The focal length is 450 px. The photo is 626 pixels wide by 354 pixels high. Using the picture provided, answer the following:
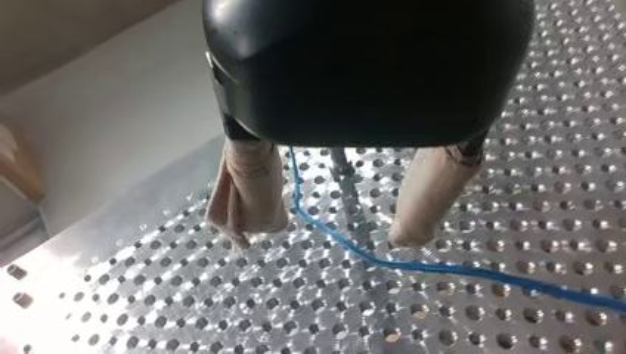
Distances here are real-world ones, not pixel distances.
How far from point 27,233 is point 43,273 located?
4.020 feet

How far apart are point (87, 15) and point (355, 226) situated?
7.026 ft

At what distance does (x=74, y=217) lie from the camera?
4.425 feet

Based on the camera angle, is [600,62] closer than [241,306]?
No

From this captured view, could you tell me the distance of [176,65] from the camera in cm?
179.5

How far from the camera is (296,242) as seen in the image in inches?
11.46

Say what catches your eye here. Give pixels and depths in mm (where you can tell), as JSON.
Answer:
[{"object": "blue cable", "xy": [443, 270]}, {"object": "thin post", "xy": [340, 160], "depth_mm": 322}]

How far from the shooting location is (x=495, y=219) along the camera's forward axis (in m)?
0.269

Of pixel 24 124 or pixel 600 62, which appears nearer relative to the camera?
pixel 600 62

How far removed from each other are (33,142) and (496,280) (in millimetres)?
1825

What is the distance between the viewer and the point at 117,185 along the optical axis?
1.405 metres

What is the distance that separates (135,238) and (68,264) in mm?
50

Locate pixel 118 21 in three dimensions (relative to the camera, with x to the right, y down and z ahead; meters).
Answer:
(-0.917, -0.781, 2.073)

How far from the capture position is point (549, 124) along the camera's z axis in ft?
1.019

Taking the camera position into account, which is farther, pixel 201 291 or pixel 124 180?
pixel 124 180

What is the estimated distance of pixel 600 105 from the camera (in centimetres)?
31.3

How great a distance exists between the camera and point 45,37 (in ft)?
6.306

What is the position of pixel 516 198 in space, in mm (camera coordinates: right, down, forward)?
(121, 5, 276)
